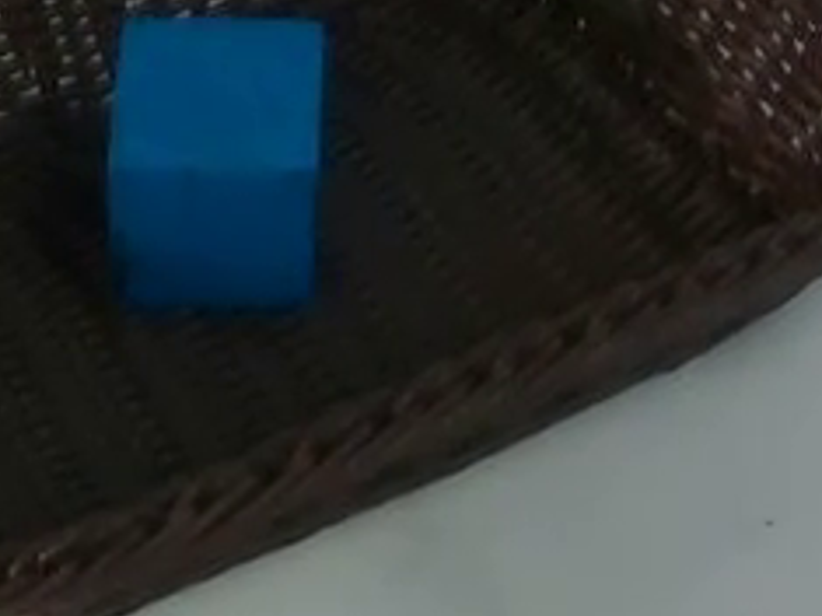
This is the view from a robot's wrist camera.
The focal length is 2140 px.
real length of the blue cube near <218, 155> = 6.9 cm
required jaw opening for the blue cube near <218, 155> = 4.9 cm
